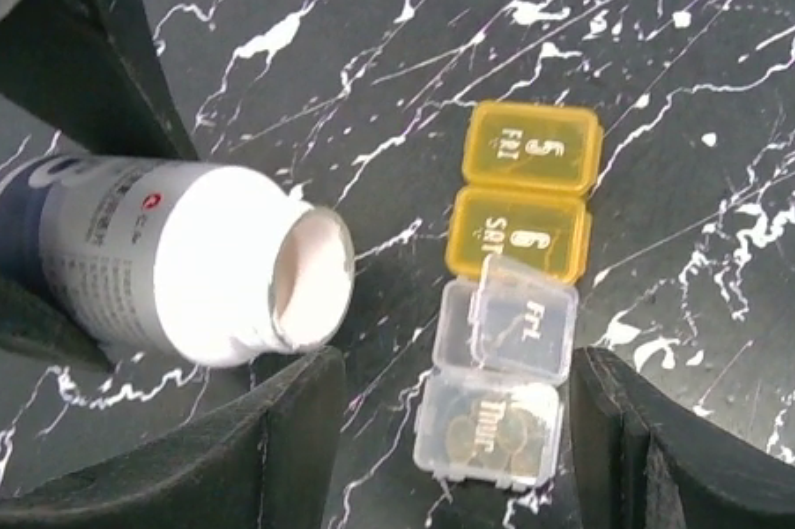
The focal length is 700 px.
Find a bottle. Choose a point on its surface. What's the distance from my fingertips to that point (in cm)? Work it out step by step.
Where the fingertips would meet: pixel (455, 359), depth: about 14.9 cm
Bottle: pixel (196, 261), depth: about 15.2 cm
Ahead = object depth - fingertip depth = 15.2 - 14.9 = 0.3 cm
Right of the fingertips: about -5.7 cm
Down from the fingertips: about -2.1 cm
Total distance = sqrt(ahead^2 + right^2 + down^2) = sqrt(0.3^2 + (-5.7)^2 + (-2.1)^2) = 6.1 cm
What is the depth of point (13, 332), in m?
0.15
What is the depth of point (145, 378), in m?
0.24
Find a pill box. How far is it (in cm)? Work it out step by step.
Position in the image: (533, 147)
Edge pixels: (466, 141), (600, 153)
Span in the image = sqrt((600 - 466)^2 + (153 - 141)^2) = 135 px
True span: about 4.2 cm
Depth = focal length * true span / span in the image = 700 * 4.2 / 135 = 21.8 cm
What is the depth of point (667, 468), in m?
0.08
